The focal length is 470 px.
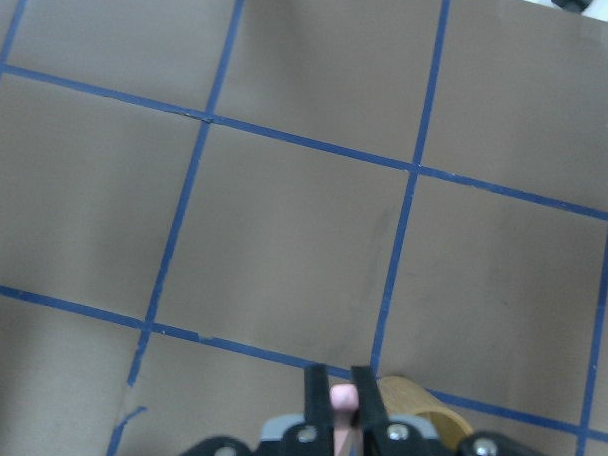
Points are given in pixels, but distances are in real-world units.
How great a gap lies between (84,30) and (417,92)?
390 mm

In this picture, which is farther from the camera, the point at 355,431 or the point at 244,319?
the point at 244,319

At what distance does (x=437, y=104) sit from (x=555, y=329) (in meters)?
0.283

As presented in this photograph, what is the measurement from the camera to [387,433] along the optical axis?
113 mm

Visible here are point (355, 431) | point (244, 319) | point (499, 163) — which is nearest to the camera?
point (355, 431)

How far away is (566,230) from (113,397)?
52.5 centimetres

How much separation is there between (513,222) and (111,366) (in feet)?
1.520

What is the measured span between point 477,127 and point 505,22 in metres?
0.137

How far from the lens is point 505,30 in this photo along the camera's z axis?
55.1 cm

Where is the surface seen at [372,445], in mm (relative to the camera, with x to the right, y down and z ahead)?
(17, 54, 115)

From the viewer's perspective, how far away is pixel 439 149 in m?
0.530

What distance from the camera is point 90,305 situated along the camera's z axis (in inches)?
19.46

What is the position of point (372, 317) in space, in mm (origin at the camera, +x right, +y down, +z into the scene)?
(74, 97, 503)

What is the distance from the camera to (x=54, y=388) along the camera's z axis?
1.583 ft

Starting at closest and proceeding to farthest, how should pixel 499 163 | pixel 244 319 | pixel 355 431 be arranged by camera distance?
pixel 355 431 → pixel 244 319 → pixel 499 163

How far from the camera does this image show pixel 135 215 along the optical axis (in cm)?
50.8

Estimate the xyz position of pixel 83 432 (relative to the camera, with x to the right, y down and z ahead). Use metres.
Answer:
(-0.227, 0.211, 0.478)

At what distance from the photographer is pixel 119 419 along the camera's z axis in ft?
1.578

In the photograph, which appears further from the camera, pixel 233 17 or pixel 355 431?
pixel 233 17

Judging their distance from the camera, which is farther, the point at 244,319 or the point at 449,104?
the point at 449,104

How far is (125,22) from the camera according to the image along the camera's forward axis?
53.6cm

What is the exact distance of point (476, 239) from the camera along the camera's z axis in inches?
20.39

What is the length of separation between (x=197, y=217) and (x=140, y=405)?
20.5cm
